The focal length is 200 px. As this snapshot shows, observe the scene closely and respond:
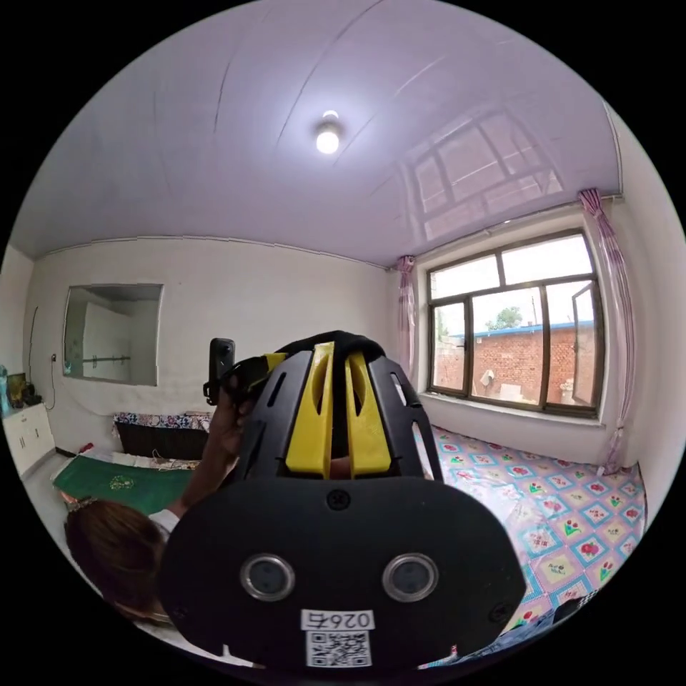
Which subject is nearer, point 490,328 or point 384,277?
point 490,328

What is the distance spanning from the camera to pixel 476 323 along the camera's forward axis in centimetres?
250.3

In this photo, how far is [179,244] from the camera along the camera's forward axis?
2.35 meters

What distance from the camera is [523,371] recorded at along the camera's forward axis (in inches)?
75.46

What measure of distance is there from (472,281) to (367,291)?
1772 millimetres

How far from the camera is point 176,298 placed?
93.25 inches

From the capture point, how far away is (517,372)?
198.7 centimetres

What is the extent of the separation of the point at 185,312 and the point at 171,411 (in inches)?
59.25

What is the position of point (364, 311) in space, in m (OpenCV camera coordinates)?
(0.352, -0.657, 3.468)

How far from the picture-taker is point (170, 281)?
2.32 m

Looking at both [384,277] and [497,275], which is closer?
[497,275]

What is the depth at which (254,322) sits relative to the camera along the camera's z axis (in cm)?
280.8

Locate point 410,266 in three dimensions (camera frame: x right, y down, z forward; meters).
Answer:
(1.116, -1.409, 3.145)

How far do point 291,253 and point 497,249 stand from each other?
312.9 cm

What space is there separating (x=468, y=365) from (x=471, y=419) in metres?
0.77

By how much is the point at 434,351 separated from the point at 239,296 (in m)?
3.23

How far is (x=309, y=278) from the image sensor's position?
123.99 inches

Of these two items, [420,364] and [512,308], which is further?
[420,364]

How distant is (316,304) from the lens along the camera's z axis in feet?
10.41

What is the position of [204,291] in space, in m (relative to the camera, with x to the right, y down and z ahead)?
(-2.114, -0.865, 2.535)

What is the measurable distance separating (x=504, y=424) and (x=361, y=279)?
3143 millimetres
